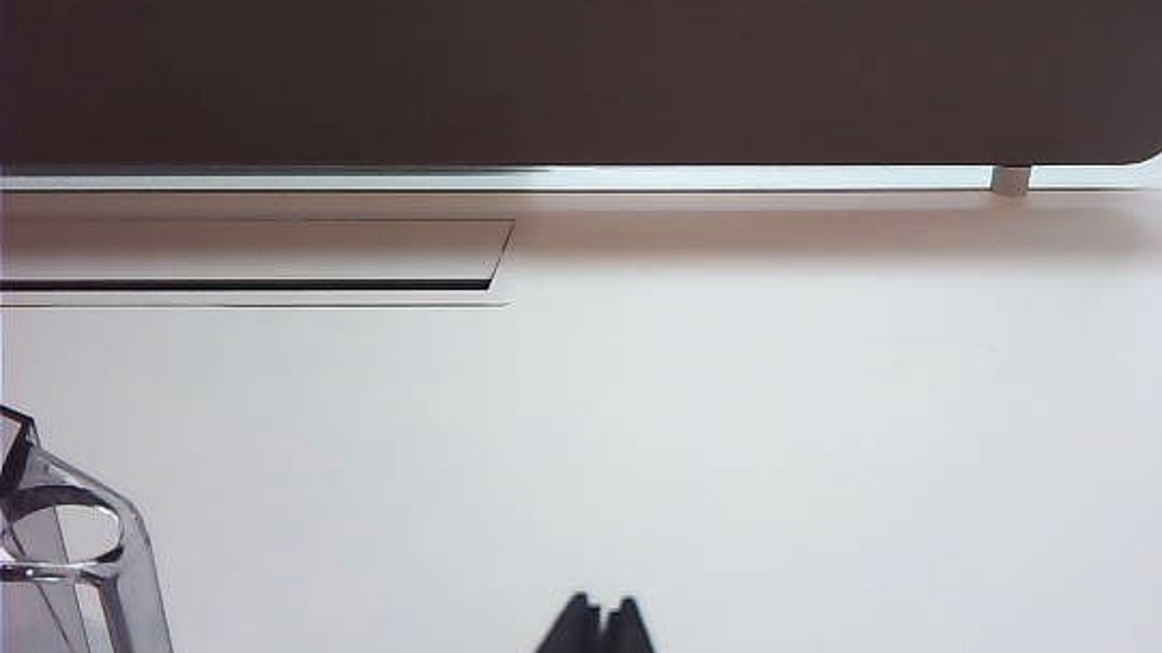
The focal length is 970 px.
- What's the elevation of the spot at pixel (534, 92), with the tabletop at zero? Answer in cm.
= 7
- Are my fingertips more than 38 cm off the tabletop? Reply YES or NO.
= NO
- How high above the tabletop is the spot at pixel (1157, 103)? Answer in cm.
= 7
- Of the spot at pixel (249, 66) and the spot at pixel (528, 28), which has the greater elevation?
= spot at pixel (528, 28)
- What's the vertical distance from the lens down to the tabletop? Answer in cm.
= 24
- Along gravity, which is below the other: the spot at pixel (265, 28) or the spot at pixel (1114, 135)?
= spot at pixel (1114, 135)
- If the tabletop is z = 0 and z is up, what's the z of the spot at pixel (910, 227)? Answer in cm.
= 0
